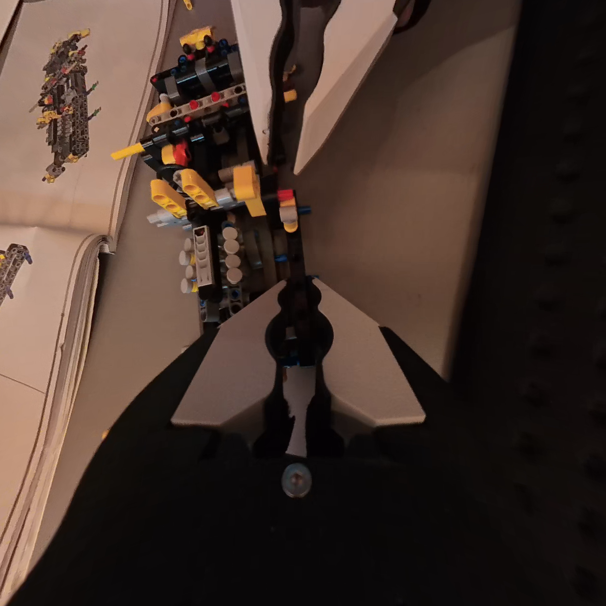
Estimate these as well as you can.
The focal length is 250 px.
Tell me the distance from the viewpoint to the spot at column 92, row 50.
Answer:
The spot at column 92, row 50 has a depth from the camera of 240 millimeters.
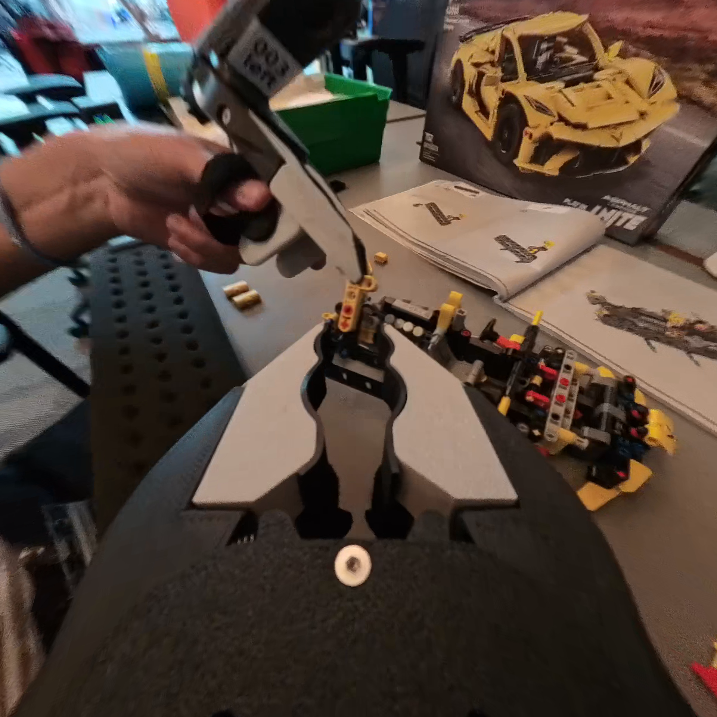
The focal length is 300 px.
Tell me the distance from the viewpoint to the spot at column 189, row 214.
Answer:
The spot at column 189, row 214 has a depth from the camera of 200 millimeters.
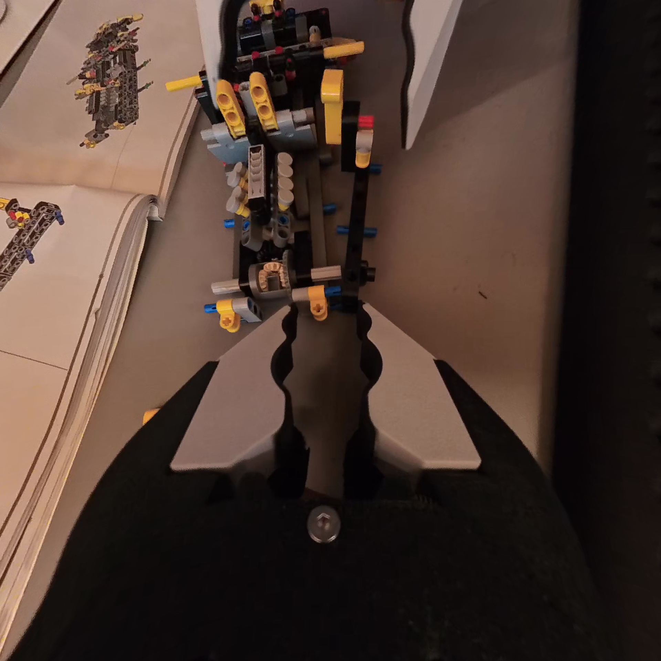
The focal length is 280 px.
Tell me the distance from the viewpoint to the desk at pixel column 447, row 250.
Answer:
The desk at pixel column 447, row 250 has a depth from the camera of 160 millimeters.
